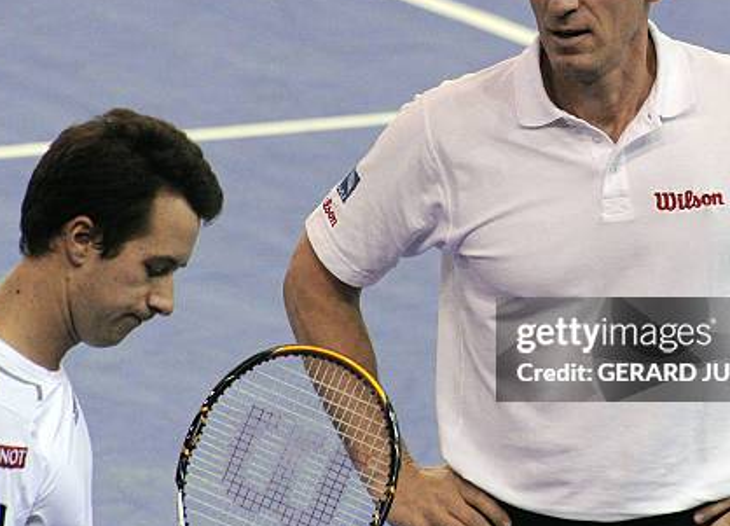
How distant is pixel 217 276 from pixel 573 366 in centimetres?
813

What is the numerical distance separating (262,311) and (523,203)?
772cm

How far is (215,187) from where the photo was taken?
36.7 ft

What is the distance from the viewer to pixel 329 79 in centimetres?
2396

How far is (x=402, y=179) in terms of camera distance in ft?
42.9

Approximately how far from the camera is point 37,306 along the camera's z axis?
10.8 m

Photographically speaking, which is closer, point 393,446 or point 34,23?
point 393,446

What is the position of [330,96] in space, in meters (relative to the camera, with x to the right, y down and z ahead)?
(-0.15, -0.73, 23.65)

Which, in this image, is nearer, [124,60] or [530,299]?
[530,299]

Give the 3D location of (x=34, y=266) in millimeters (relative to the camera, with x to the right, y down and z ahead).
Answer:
(-667, 7, 10841)

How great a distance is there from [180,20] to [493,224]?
40.6ft

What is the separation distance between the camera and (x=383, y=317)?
20.5m

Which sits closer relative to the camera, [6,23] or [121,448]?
[121,448]

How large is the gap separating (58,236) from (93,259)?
0.28 feet

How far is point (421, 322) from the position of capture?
2044 centimetres

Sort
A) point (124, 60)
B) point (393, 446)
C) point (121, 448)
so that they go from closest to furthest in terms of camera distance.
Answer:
1. point (393, 446)
2. point (121, 448)
3. point (124, 60)

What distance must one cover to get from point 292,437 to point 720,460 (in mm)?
1101

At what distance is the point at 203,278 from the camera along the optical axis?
2096 centimetres

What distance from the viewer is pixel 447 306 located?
13.2 meters

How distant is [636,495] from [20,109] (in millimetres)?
10771

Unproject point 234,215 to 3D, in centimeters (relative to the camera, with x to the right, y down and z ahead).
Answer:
(-53, -19, 2182)

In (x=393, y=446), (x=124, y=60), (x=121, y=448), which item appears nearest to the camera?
(x=393, y=446)

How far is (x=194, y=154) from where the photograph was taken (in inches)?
438
